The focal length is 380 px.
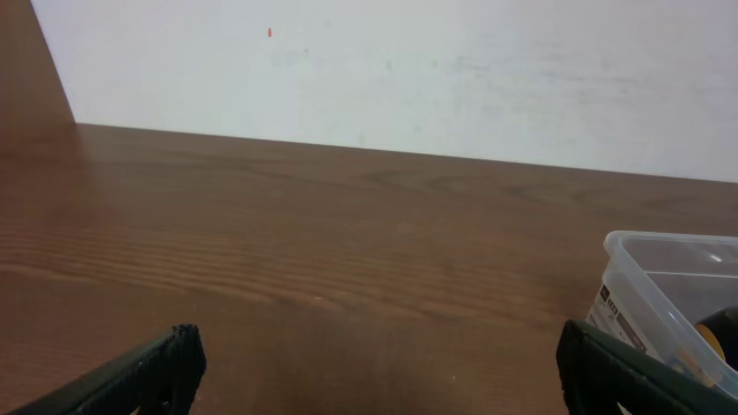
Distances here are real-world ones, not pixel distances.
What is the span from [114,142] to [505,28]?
0.606 metres

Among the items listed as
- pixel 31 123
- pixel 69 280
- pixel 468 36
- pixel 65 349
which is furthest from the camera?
pixel 31 123

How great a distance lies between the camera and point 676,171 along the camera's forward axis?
58.8 centimetres

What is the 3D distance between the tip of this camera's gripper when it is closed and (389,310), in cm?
23.6

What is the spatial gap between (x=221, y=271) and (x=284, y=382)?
137mm

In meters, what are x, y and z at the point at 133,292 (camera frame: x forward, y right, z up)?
(0.324, -0.208, -0.073)

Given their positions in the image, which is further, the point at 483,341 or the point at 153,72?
the point at 153,72

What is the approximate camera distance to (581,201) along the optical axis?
0.512 meters

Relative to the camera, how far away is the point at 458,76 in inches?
21.29

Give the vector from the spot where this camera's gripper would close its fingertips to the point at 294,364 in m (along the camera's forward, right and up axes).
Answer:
(0.179, -0.056, -0.081)

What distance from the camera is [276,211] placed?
447 millimetres

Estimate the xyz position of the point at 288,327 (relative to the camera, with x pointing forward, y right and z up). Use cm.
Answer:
(30.2, -6.7, -9.6)

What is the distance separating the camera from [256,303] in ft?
1.055

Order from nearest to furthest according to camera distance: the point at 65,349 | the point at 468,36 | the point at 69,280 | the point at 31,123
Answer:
the point at 65,349 → the point at 69,280 → the point at 468,36 → the point at 31,123

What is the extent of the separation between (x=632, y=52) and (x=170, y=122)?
2.316 feet

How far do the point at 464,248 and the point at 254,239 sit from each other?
226 mm

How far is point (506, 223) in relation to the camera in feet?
1.493

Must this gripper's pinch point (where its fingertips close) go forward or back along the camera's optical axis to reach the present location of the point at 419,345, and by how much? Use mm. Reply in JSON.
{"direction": "forward", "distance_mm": 200}

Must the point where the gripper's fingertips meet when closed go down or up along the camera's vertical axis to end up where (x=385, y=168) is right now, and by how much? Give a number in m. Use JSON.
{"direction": "up", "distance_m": 0.093}

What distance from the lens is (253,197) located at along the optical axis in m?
0.469

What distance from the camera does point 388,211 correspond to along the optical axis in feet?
1.515

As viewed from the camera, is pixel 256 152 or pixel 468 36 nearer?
pixel 468 36

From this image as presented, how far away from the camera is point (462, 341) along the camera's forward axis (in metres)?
0.302

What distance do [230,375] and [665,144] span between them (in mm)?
665

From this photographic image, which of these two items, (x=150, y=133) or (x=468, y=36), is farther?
(x=150, y=133)

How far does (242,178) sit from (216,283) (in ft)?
0.676

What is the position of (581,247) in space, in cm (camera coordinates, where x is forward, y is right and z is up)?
(42.3, 23.8, -4.4)
